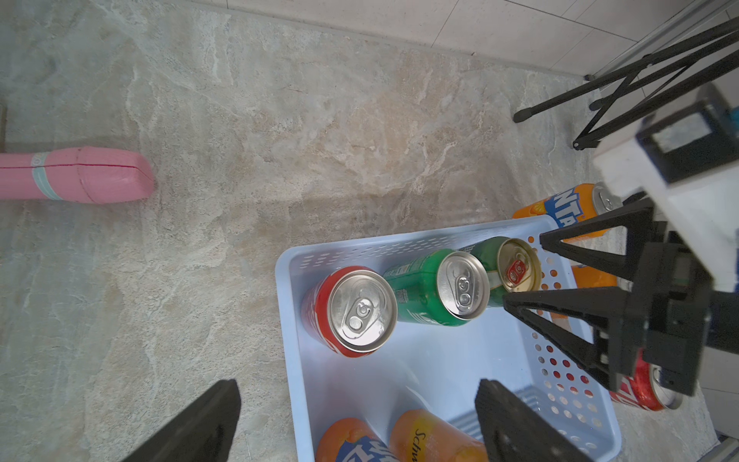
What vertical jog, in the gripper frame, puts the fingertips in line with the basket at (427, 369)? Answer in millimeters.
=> Down 175mm.
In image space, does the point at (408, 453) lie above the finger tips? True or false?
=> False.
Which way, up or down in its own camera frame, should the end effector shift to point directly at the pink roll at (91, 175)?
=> Up.
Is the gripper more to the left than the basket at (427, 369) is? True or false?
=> True.
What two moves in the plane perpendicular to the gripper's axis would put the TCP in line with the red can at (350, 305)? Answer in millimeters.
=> Left 6mm / down 30mm.
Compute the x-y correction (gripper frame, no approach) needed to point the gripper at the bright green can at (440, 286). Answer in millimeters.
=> Right 65mm / down 35mm.
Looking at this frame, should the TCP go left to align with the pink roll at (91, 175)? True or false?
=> True.
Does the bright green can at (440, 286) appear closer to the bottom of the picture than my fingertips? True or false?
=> False.
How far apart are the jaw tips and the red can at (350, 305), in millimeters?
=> 85mm.
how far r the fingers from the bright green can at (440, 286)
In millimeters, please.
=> 131mm.
